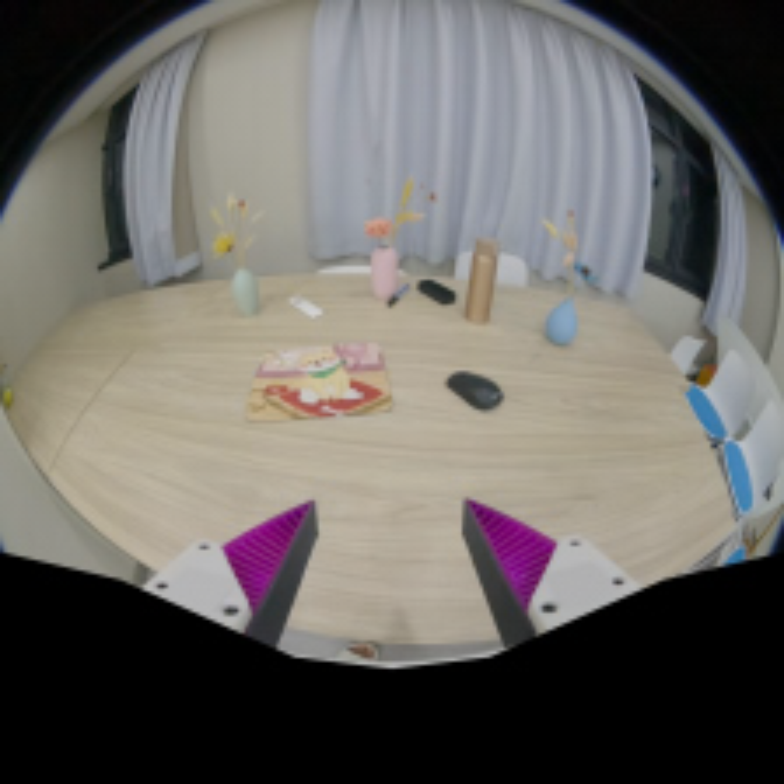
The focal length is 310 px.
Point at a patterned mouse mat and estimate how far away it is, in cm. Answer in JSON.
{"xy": [320, 390], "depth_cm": 54.0}
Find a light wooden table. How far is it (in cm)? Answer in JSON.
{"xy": [211, 456], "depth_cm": 41.7}
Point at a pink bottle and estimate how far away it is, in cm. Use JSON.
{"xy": [383, 267], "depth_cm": 75.8}
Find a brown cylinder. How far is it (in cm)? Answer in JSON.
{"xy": [481, 281], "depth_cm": 67.5}
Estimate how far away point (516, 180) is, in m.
0.993
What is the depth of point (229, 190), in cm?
107.2
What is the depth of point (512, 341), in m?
0.694
